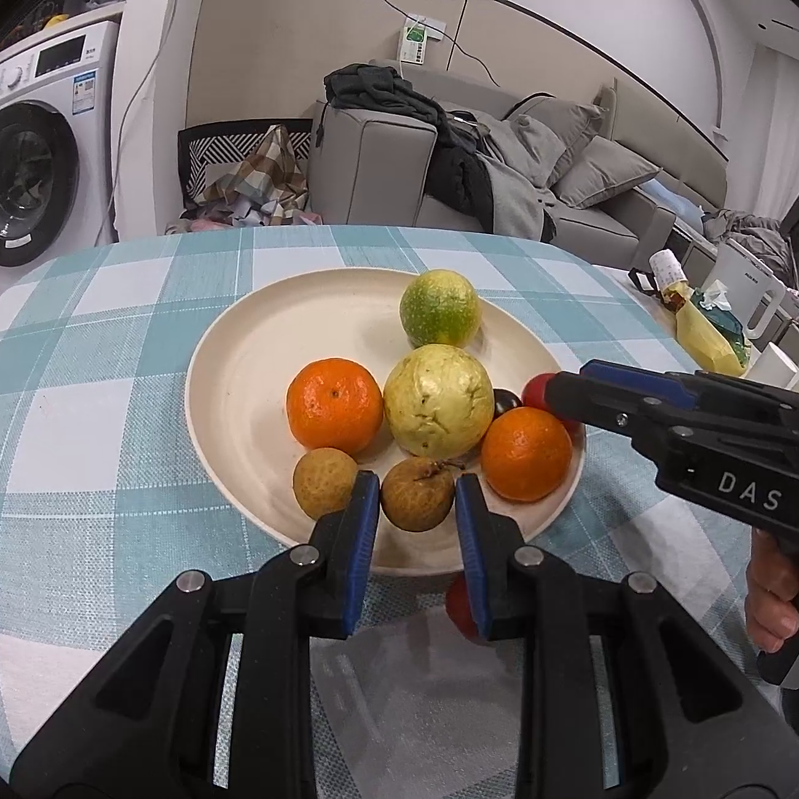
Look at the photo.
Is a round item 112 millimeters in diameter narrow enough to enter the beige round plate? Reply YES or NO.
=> YES
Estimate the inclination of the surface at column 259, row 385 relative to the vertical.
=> ~83°
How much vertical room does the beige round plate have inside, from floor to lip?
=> ~23 millimeters
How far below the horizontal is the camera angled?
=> ~45°
